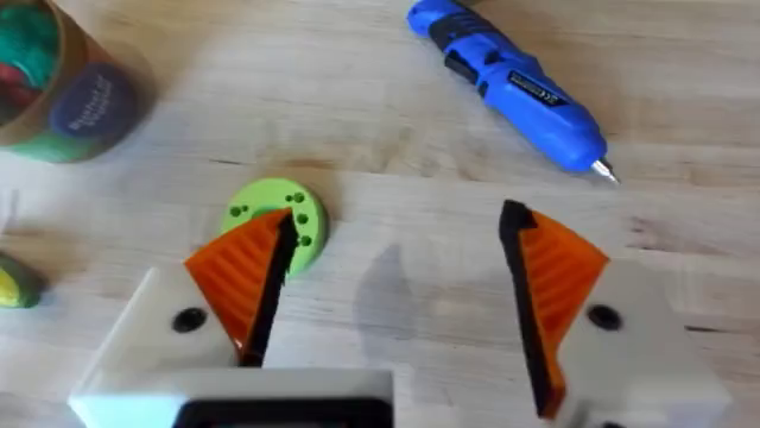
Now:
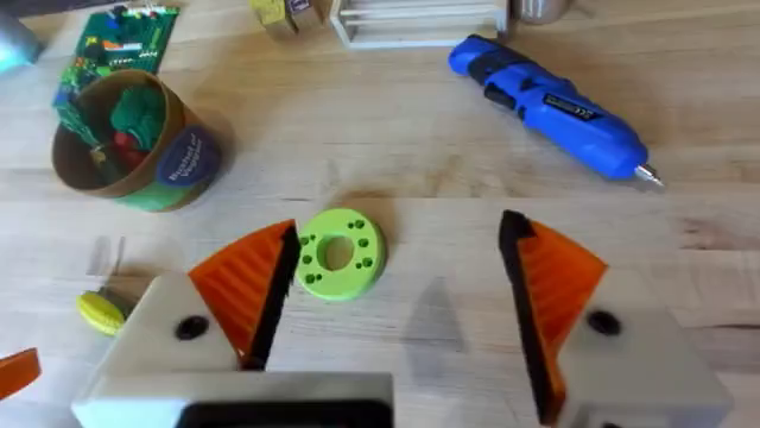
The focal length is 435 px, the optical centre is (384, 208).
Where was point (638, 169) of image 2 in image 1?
[596, 164]
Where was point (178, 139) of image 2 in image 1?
[80, 79]
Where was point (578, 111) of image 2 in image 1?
[543, 94]
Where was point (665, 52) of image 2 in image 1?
[633, 38]
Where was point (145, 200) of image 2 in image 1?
[38, 150]
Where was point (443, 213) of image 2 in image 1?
[391, 191]
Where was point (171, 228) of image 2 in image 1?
[73, 184]
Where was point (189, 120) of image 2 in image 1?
[93, 55]
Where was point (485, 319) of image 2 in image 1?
[426, 307]
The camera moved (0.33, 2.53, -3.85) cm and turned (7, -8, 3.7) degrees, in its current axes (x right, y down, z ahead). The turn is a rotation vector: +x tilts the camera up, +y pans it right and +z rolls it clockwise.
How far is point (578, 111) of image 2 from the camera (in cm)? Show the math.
Same point in image 1: (543, 94)
Lens distortion: small
Without the rotation = (543, 94) rotated by (-7, 8, -3.7) degrees = (604, 132)
Disparity in x = 604 − 578 = 26 px
Pixels from centre = 604 − 384 = 220 px
Depth = (focal length × move right − pixels from centre × move ahead) ÷ disparity = (435 × 0.33 − 220 × (-3.85)) ÷ 26 = (143.55 − (-847)) ÷ 26 = 990.55 ÷ 26 = 38.1 cm
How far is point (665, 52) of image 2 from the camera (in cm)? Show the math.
Same point in image 1: (633, 38)
Lens distortion: small
Without the rotation = (633, 38) rotated by (-7, 8, -3.7) degrees = (697, 66)
Disparity in x = 697 − 665 = 32 px
Pixels from centre = 697 − 384 = 313 px
Depth = (focal length × move right − pixels from centre × move ahead) ÷ disparity = (435 × 0.33 − 313 × (-3.85)) ÷ 32 = (143.55 − (-1205.05)) ÷ 32 = 1348.6 ÷ 32 = 42.1 cm
